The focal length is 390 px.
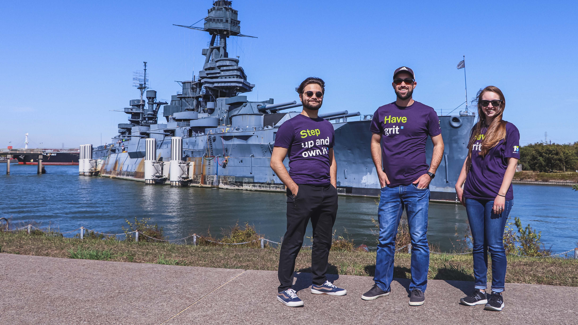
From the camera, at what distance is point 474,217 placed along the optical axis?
10.6ft

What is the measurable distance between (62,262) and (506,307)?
4.06 meters

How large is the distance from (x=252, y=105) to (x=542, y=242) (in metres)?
26.1

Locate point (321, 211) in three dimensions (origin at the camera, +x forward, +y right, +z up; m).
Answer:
(3.35, 0.28, -0.42)

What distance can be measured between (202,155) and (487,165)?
1399 inches

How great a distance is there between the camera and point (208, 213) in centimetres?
2008

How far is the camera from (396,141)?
337cm

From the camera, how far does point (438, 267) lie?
446 cm

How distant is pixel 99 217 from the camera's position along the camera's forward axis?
18828 millimetres

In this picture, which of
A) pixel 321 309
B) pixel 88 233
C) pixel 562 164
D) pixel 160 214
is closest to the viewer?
pixel 321 309

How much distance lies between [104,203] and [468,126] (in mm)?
22729

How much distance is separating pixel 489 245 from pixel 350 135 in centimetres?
2259

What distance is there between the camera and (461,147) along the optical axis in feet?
75.3

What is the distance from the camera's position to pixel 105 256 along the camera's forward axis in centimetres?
454

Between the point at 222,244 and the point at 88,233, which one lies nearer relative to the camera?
the point at 222,244

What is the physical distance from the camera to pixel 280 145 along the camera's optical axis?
329cm

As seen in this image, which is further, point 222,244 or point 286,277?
point 222,244

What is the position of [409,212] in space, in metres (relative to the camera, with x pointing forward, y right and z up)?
(3.33, 1.04, -0.43)

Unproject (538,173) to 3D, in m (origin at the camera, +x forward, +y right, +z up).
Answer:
(52.56, 33.95, -1.44)

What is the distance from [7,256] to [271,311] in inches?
134

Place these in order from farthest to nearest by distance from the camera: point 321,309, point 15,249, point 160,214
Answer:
point 160,214, point 15,249, point 321,309

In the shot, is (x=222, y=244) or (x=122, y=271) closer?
(x=122, y=271)

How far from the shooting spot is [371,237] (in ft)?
45.2
